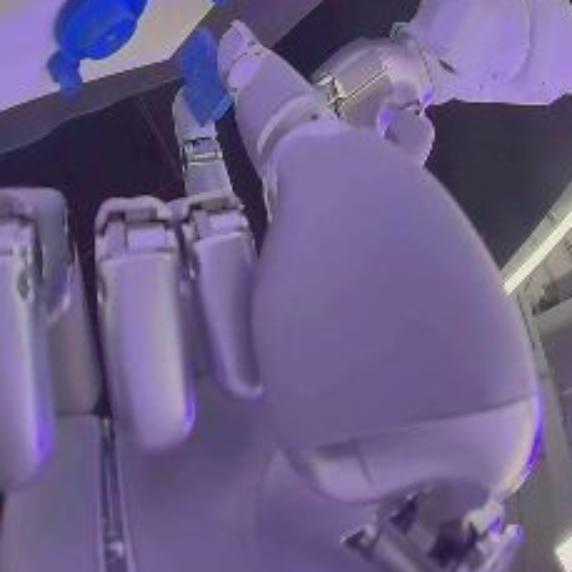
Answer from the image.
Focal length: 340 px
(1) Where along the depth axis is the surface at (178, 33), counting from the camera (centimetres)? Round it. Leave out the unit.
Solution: 28
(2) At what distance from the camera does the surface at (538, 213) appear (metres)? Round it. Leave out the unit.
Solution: 1.13
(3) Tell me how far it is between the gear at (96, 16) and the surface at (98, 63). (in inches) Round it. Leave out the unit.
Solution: 4
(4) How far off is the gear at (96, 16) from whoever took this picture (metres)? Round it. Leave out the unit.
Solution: 0.14
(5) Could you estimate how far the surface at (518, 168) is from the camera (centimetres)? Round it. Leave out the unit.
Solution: 106
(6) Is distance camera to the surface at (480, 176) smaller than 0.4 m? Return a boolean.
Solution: False
